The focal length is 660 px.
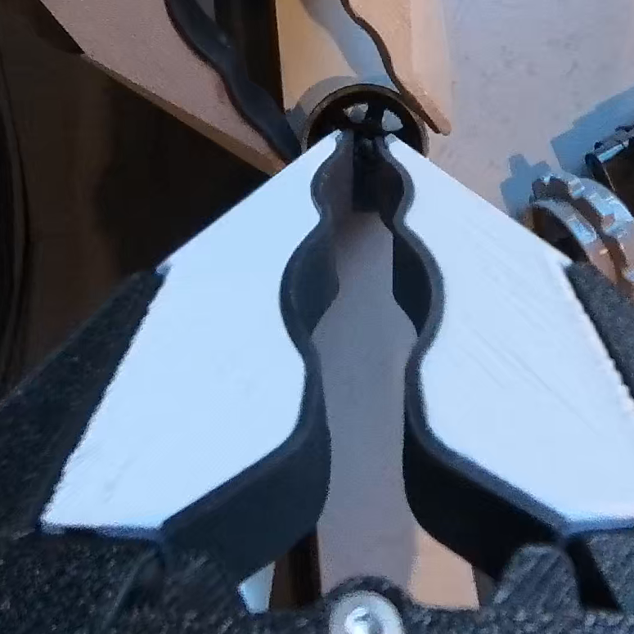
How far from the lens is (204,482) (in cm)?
7.1

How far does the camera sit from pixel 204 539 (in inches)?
2.72

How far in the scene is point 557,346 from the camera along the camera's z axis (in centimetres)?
8.3

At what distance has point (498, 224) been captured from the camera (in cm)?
10.3

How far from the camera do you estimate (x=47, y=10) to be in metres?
0.12

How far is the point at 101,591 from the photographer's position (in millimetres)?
64
